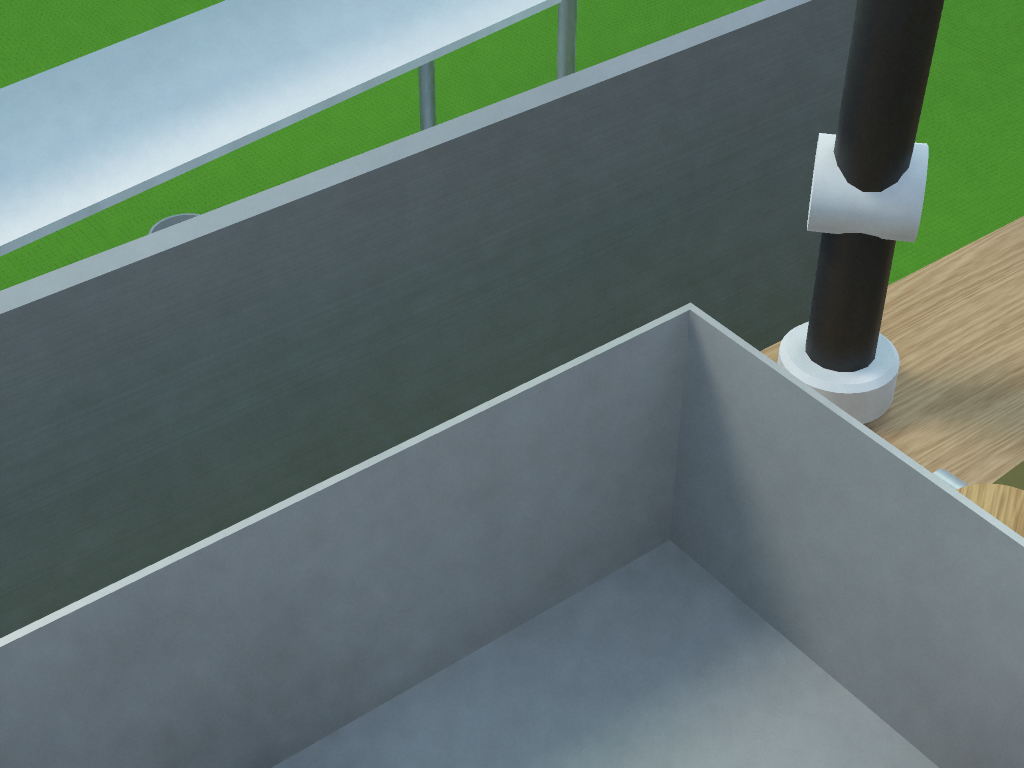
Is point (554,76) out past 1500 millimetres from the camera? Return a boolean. True
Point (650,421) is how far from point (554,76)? It's about 2025 millimetres.
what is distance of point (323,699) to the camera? Somewhere near 844 millimetres.
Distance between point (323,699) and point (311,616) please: approx 62 millimetres
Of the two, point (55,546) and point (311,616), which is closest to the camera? That's point (311,616).
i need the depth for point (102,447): Its depth is about 1008 millimetres.
